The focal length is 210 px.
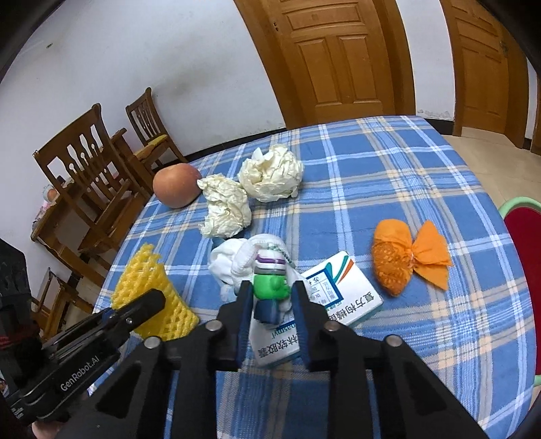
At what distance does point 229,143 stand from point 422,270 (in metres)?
1.746

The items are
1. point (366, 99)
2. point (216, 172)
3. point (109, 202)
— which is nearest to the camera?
point (216, 172)

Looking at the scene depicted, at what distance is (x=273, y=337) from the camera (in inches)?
4.75

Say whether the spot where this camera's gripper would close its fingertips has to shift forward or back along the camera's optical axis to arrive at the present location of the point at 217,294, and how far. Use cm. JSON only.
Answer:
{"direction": "forward", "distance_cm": 4.9}

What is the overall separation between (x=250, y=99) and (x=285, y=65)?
39.0 centimetres

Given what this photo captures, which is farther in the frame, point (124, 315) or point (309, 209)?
point (309, 209)

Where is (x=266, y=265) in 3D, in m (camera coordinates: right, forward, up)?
(-0.002, 0.117, -0.018)

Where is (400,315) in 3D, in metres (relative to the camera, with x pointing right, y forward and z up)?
(0.089, 0.115, -0.055)

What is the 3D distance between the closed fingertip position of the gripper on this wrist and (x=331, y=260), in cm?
4.7

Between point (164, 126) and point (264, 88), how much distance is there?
0.980 m

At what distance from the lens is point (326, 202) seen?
204mm

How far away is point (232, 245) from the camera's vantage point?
15.4cm

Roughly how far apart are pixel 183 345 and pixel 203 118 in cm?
176.4

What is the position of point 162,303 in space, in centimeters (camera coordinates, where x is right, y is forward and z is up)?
(-8.5, 14.1, -5.4)

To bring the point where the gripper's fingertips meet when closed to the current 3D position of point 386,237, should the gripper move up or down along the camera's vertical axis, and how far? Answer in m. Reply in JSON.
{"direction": "up", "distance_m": 0.035}

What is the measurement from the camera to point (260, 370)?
12.5cm

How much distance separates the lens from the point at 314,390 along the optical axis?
0.105 metres

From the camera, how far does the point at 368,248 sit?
6.17 inches

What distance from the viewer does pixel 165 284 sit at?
0.495 feet

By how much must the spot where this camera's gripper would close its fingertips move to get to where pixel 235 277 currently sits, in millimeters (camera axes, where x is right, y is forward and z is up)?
(-27, 15, 7)

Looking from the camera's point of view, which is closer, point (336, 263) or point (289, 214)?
point (336, 263)

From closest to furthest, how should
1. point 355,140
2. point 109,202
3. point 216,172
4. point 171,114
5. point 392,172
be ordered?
point 392,172
point 355,140
point 216,172
point 109,202
point 171,114

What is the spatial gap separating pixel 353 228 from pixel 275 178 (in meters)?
0.087

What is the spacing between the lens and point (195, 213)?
0.901ft

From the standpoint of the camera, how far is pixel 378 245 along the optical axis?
12.9 centimetres

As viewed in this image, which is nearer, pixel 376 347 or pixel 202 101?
pixel 376 347

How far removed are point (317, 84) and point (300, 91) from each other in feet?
0.498
